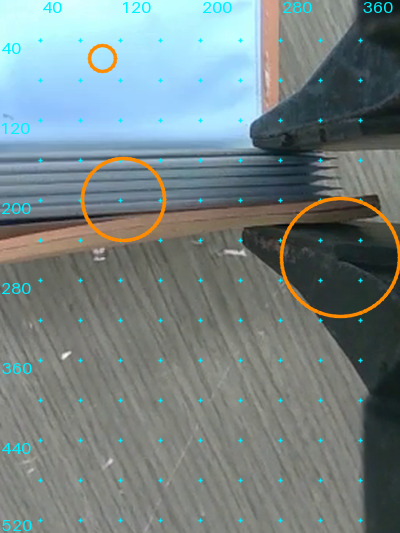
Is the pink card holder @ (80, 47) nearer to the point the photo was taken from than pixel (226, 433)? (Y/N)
Y
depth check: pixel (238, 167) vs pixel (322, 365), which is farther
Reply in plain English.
Pixel (322, 365) is the farther one.
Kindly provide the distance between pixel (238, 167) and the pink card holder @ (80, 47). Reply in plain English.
7.7 centimetres or so.
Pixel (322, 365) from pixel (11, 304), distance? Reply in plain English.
It's about 9.5 centimetres.
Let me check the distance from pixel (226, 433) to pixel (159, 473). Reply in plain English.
They're about 2.3 centimetres apart.
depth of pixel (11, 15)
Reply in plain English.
17.3 centimetres or so.
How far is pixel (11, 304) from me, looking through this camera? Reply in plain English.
Pixel (11, 304) sits about 18.8 centimetres away.
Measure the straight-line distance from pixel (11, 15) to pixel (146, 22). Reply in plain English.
Around 3.8 centimetres, point to point.
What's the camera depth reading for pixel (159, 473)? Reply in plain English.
Roughly 20.3 centimetres from the viewpoint.
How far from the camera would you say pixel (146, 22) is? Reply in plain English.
Roughly 17.8 centimetres.
